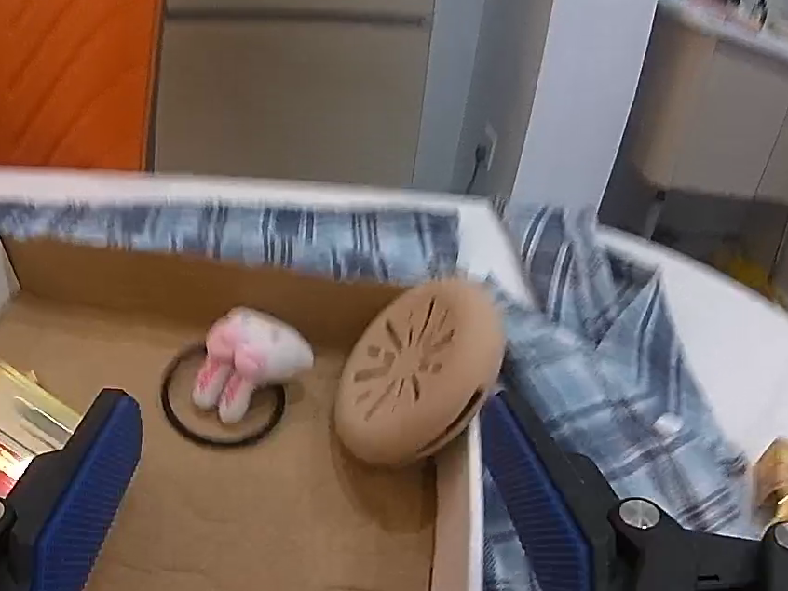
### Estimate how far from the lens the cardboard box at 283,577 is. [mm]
180 mm.

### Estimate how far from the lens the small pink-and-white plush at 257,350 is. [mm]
236 mm.

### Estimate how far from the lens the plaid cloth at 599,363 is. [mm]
239 mm.

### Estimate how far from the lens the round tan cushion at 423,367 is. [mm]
207 mm.

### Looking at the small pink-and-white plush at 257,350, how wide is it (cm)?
3.3 cm.

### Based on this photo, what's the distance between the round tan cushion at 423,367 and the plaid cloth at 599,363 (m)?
0.098 m.

